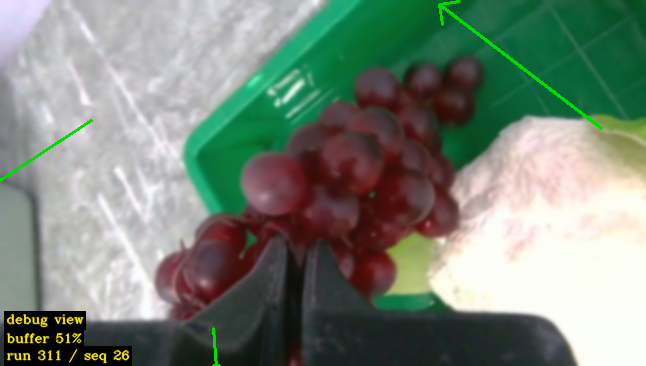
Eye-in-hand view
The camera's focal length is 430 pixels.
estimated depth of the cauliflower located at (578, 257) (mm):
144
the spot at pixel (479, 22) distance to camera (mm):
225
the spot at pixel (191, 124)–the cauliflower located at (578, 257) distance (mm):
272
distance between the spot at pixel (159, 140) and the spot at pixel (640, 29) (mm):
319
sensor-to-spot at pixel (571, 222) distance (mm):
147
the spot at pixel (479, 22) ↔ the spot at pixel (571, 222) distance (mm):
124
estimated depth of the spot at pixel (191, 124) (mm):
330
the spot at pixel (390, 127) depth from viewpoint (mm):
152
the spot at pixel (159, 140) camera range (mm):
349
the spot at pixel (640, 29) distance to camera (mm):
195
